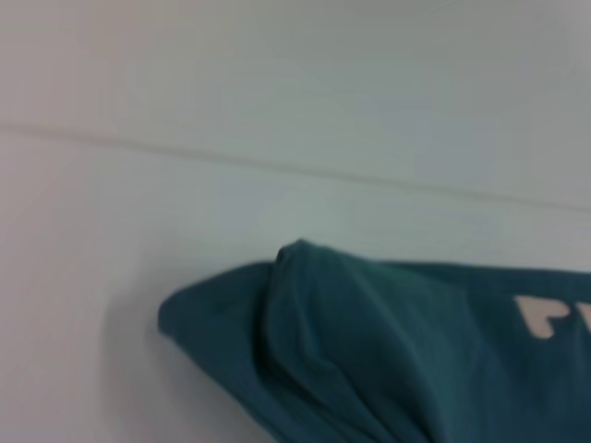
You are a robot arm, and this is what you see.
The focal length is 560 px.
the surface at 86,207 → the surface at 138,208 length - 2.7cm.
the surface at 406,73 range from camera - 47.0cm.
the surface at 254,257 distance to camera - 30.6cm.
